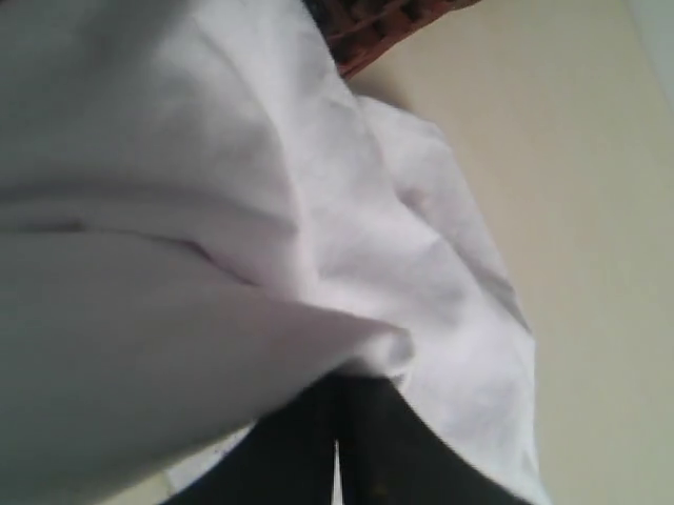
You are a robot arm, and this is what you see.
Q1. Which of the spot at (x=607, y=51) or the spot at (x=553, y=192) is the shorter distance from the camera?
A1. spot at (x=553, y=192)

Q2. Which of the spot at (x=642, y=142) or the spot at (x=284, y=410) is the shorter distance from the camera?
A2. spot at (x=284, y=410)

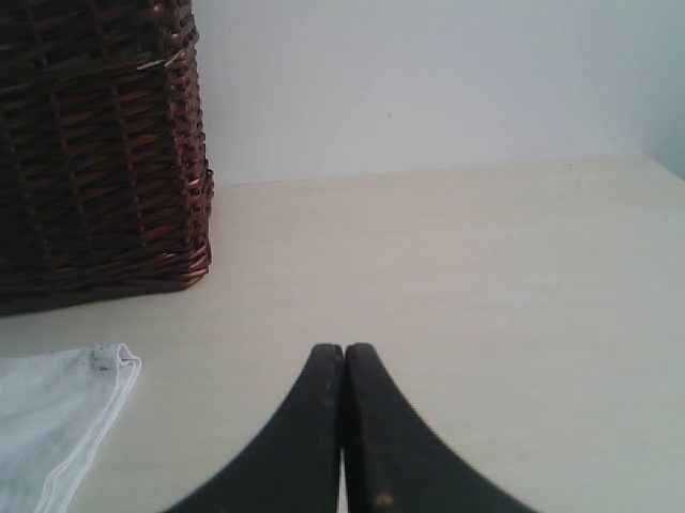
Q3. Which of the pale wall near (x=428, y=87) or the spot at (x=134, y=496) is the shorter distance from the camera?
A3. spot at (x=134, y=496)

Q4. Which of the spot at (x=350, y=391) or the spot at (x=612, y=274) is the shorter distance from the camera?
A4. spot at (x=350, y=391)

